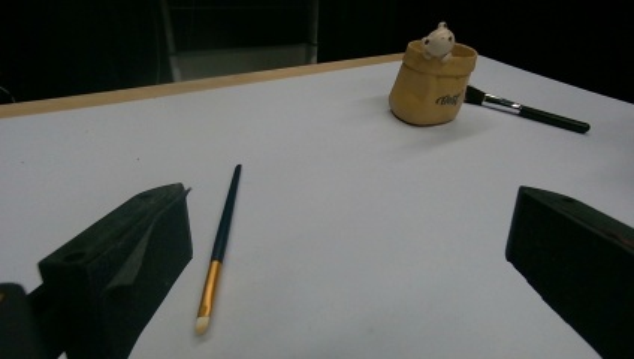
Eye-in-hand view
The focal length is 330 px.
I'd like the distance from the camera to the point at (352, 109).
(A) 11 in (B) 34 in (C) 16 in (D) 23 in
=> C
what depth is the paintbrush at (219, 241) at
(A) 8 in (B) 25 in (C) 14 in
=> A
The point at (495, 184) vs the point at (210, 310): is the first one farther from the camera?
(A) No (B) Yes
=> B
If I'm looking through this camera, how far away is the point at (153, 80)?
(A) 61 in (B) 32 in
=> A
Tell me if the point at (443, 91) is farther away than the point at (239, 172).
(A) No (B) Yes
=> B
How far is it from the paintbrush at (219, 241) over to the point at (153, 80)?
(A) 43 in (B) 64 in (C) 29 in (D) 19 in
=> B
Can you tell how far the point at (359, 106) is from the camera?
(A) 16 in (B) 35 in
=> A
